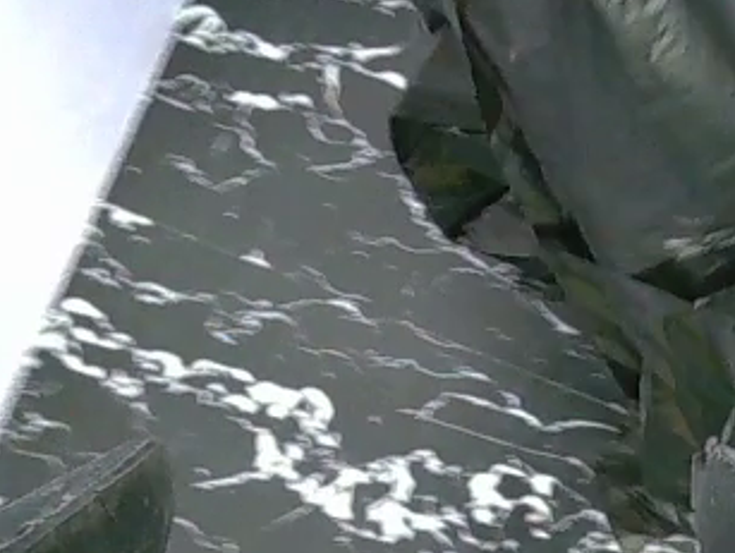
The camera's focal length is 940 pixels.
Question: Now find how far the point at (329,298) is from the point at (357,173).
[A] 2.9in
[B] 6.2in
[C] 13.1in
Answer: A

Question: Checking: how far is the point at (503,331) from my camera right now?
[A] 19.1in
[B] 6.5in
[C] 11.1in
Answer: A

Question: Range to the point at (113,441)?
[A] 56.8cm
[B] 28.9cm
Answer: A

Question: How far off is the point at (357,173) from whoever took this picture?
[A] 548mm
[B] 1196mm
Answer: A

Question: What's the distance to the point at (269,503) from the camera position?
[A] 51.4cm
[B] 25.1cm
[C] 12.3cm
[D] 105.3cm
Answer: A

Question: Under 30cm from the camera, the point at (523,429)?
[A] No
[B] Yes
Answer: A

